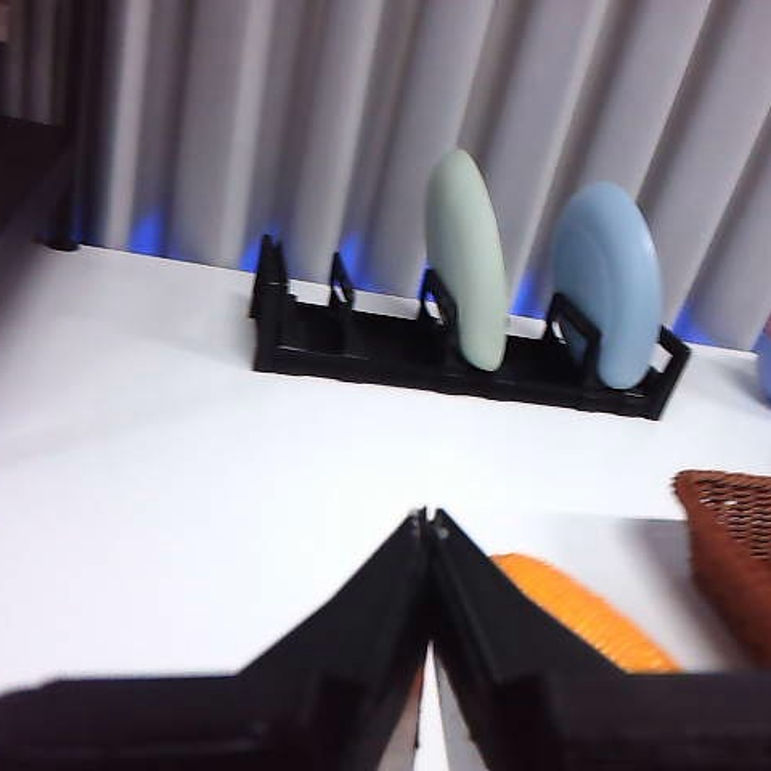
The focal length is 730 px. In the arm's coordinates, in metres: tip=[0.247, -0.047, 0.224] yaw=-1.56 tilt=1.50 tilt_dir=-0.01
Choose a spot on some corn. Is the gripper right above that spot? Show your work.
Corn: at (575, 609)
Spot straight below the gripper: below the image
Error right in the image: about 0.120 m
Error up in the image: about 0.184 m
Image right, in the arm's axes = (cos(yaw), sin(yaw)) = (cos(-1.56), sin(-1.56)) = (0.011, -1.000)
Image up, in the arm's axes = (-sin(yaw), cos(yaw)) = (1.000, 0.011)
Move = error right * image right + error up * image up = 0.120 * (0.011, -1.000) + 0.184 * (1.000, 0.011) = (0.185, -0.118) m
Goal = tip + move = (0.247, -0.047) + (0.185, -0.118) = (0.432, -0.165) m
Distance to move = sqrt(0.185^2 + (-0.118)^2) = 0.219 m
Lined up (within 0.02 m)? 0.219 >= 0.02, so no
